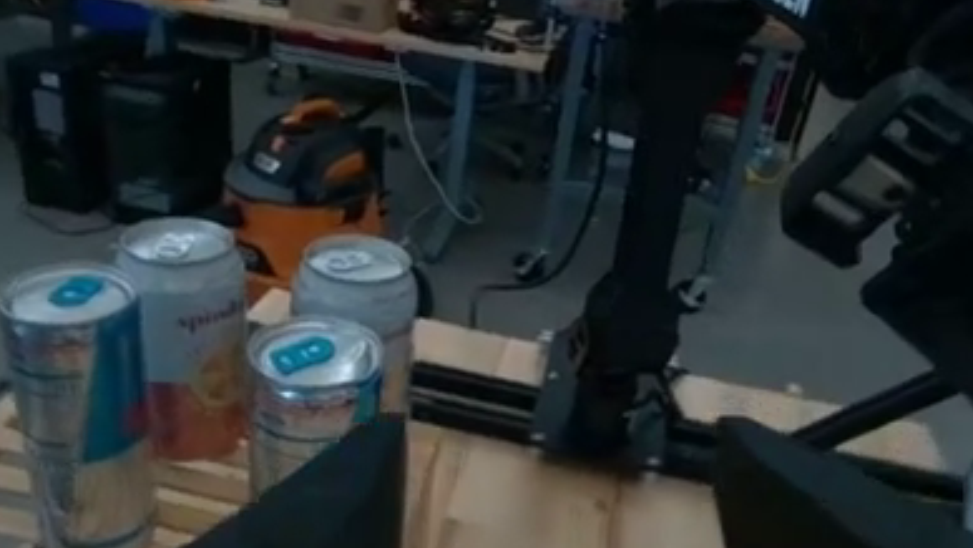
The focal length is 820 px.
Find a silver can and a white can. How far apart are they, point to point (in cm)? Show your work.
Silver can: at (313, 353), depth ≈ 31.9 cm
White can: at (179, 262), depth ≈ 39.5 cm
Difference in the image plane ≈ 9.3 cm
Depth difference = 39.5 − 31.9 = 7.6 cm
Total distance = √(difference in the image plane² + depth difference²) = √(9.3² + 7.6²) = 12.0 cm
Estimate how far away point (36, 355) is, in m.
0.317
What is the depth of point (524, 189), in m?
3.841
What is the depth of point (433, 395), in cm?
80.5
